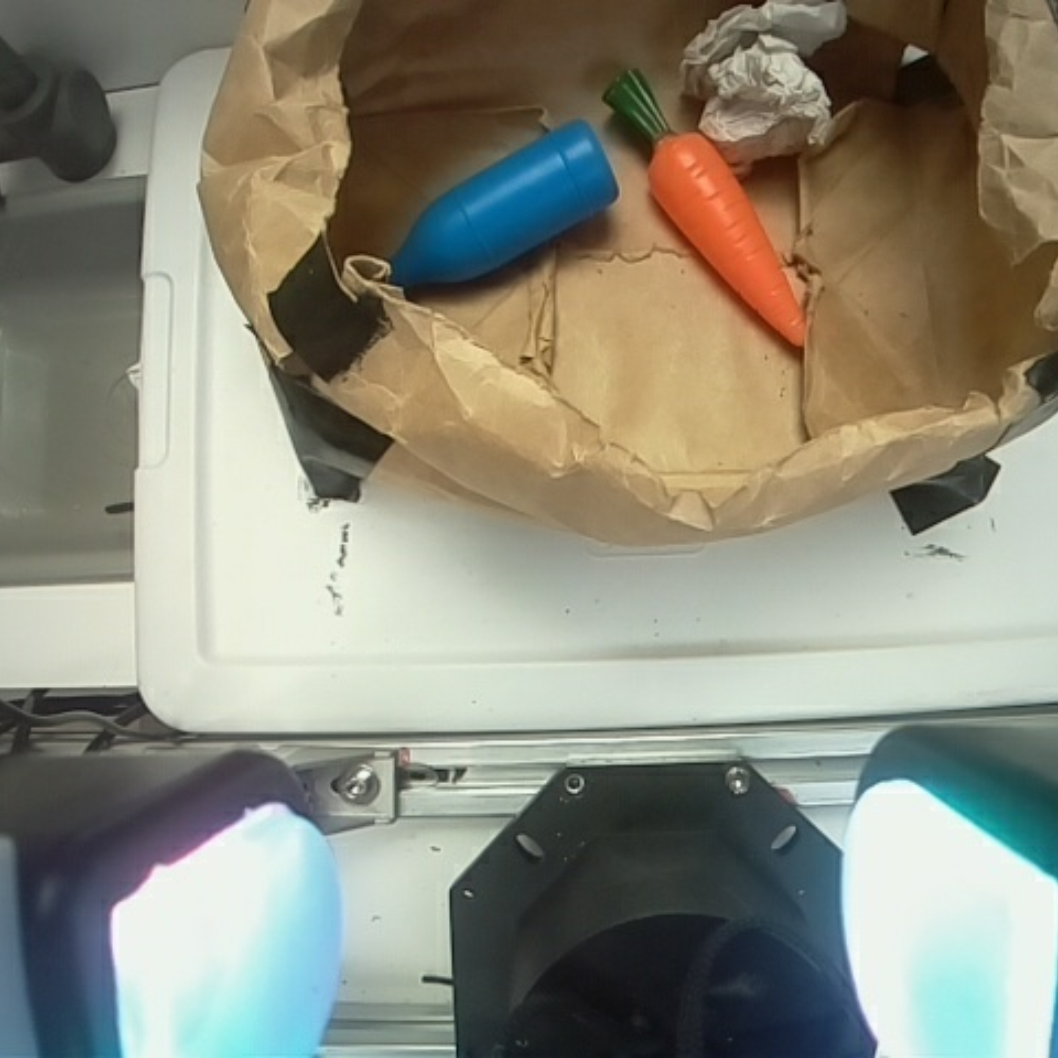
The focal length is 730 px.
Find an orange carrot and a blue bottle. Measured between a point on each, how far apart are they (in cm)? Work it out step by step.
Orange carrot: pixel (695, 188), depth ~ 27.2 cm
Blue bottle: pixel (554, 186), depth ~ 26.4 cm
Gap across the image ~ 5.4 cm
Depth gap = 27.2 - 26.4 = 0.8 cm
Total distance = sqrt(gap across the image**2 + depth gap**2) = sqrt(5.4**2 + 0.8**2) = 5.5 cm
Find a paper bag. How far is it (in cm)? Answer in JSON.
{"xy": [926, 276], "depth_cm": 28.8}
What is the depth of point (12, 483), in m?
0.316
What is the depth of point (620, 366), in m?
0.293
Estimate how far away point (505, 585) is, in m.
0.289
